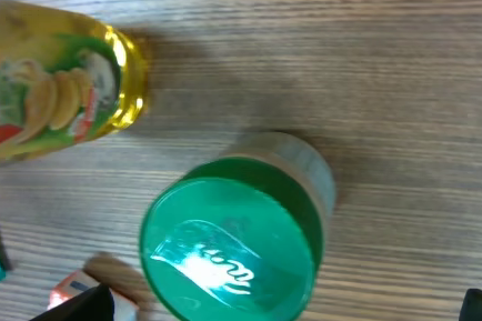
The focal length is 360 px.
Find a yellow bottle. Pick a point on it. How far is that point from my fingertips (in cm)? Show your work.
Where the fingertips would meet: pixel (285, 305), depth ≈ 9.5 cm
Yellow bottle: pixel (41, 70), depth ≈ 13.7 cm
Ahead = object depth - fingertip depth = 13.7 - 9.5 = 4.2 cm
Right of the fingertips ≈ -9.3 cm
Down from the fingertips ≈ -7.4 cm
Total distance = sqrt(ahead^2 + right^2 + down^2) = sqrt(4.2^2 + (-9.3)^2 + (-7.4)^2) = 12.6 cm
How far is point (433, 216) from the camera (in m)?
0.19
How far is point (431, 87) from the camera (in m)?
0.17
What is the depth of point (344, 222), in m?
0.20
